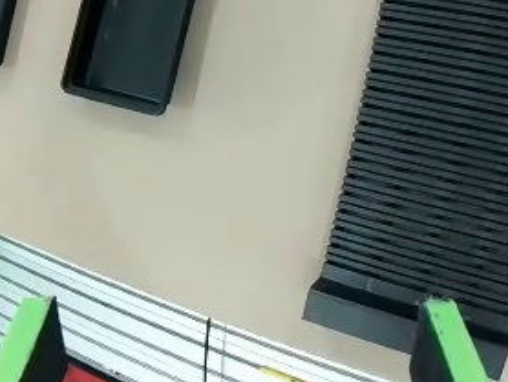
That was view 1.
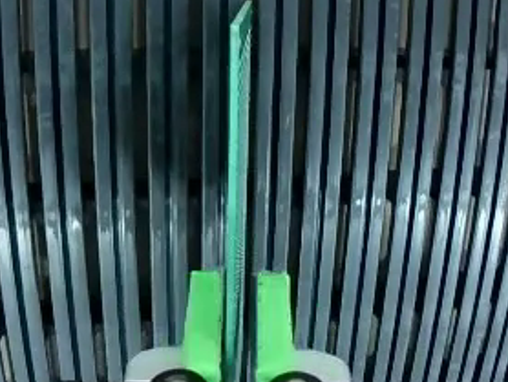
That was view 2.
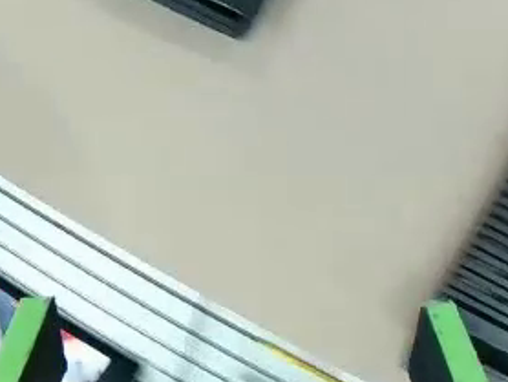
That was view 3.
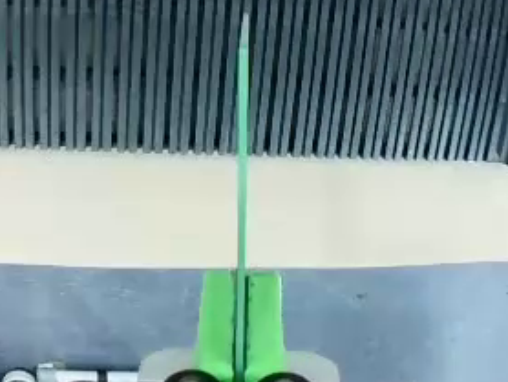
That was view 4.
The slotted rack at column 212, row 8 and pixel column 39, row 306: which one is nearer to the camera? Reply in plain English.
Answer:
It looks like the slotted rack at column 212, row 8 is nearer.
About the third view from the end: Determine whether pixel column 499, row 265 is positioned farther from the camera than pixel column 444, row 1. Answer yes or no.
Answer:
Yes
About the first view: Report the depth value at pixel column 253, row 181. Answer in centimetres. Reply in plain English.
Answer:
I'd say 63.3 cm.
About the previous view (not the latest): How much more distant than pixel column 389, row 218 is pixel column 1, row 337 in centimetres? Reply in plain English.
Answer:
Around 21.4 cm, I think.
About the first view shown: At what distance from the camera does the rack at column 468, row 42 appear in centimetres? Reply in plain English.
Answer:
Estimated at 52.4 cm.
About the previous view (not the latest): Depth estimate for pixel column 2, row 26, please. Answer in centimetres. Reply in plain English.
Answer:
I'd estimate 48.3 cm.
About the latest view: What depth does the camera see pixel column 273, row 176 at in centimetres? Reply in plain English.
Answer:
About 44.0 cm.
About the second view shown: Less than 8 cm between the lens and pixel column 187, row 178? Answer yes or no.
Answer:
No
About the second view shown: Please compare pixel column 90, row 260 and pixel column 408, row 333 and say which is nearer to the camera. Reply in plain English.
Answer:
Pixel column 90, row 260 is nearer.
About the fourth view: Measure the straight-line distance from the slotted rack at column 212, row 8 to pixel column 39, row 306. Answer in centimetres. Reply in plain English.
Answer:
Approximately 125.8 cm.
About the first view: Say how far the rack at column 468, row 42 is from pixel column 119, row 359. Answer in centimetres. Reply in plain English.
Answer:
About 61.7 cm, straight-line.
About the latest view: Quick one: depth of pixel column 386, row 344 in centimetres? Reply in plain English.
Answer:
The depth is 173.1 cm.
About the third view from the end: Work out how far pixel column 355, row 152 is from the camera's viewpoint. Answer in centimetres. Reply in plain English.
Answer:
Depth: 20.2 cm.
